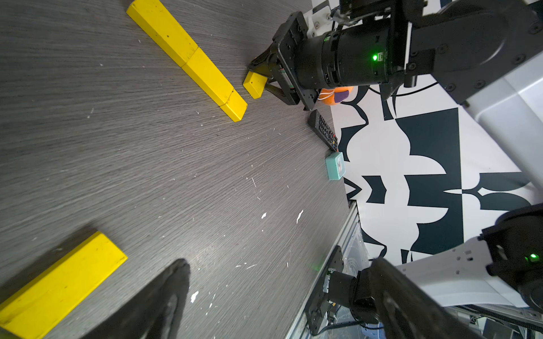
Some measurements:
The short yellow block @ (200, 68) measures 33 mm across.
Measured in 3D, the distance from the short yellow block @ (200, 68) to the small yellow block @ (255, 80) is 96 mm.
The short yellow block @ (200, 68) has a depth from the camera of 227 mm.
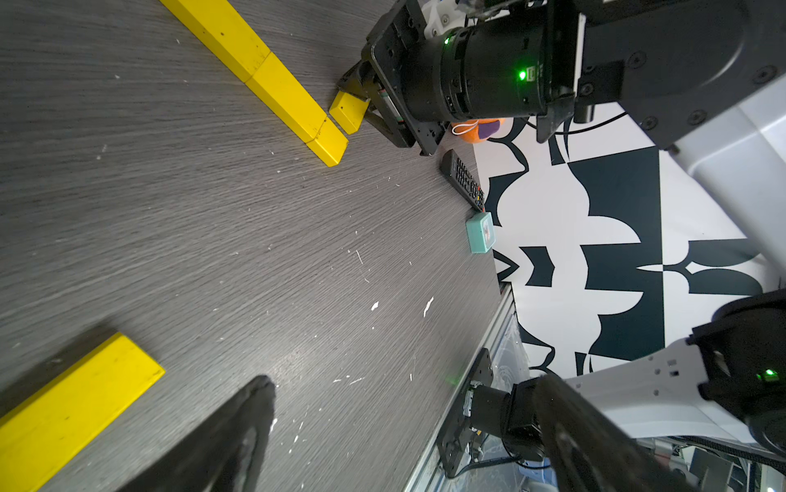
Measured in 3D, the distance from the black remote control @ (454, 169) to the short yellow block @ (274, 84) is 297 mm.
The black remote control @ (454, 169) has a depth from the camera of 446 mm.
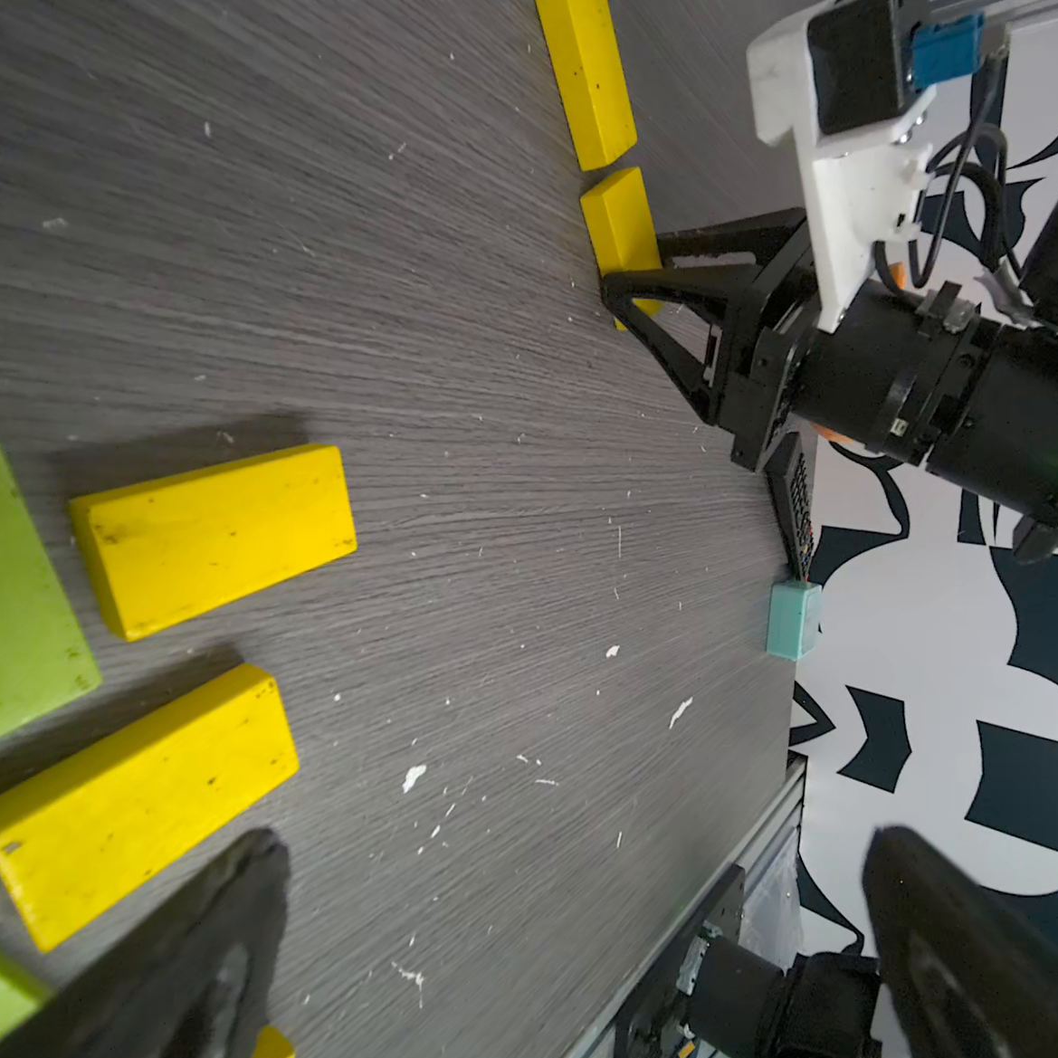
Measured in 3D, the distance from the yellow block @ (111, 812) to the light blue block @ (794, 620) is 514 mm.
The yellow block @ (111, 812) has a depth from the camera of 135 mm.
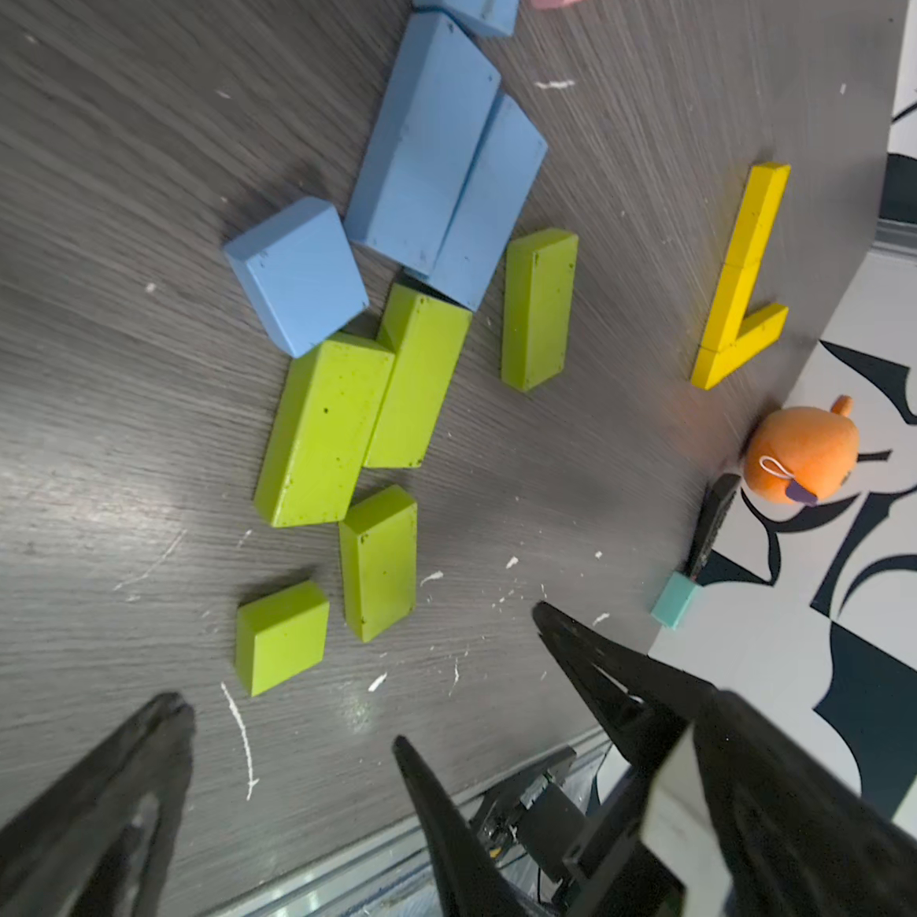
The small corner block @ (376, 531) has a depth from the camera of 205 mm.
